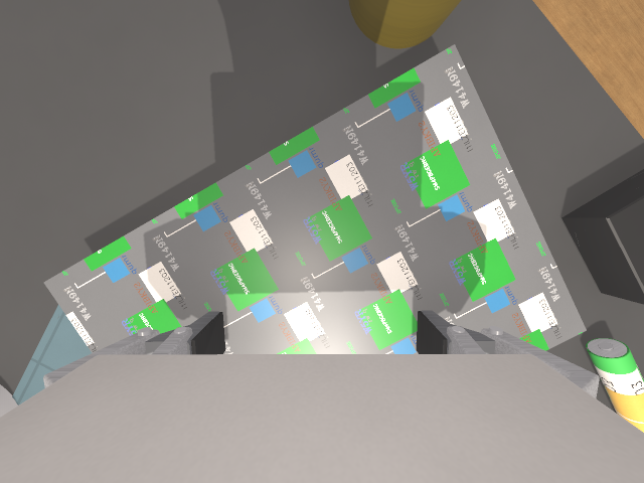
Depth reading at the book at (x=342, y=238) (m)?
approx. 0.123 meters
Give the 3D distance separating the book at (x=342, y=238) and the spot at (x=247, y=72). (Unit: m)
approx. 0.116 meters
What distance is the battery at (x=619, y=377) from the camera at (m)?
approx. 0.143 meters
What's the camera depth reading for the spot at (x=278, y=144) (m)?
approx. 0.145 meters
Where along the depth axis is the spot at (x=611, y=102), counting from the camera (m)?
approx. 0.142 meters
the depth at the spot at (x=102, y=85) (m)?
approx. 0.142 meters
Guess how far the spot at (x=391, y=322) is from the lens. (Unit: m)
approx. 0.127 meters
